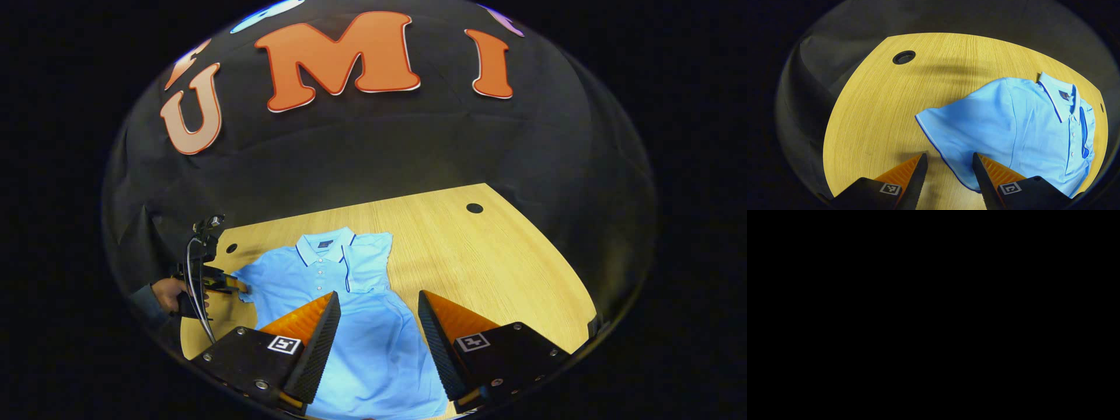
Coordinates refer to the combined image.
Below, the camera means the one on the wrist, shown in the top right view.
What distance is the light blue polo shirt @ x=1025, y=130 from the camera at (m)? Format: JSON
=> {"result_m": 0.126}
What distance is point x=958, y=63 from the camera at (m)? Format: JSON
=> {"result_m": 0.210}
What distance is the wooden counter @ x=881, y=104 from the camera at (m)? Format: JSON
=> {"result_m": 0.185}
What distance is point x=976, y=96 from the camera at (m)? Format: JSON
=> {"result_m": 0.168}
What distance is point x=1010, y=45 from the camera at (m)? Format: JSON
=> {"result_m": 0.233}
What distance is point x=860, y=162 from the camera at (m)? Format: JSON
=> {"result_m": 0.138}
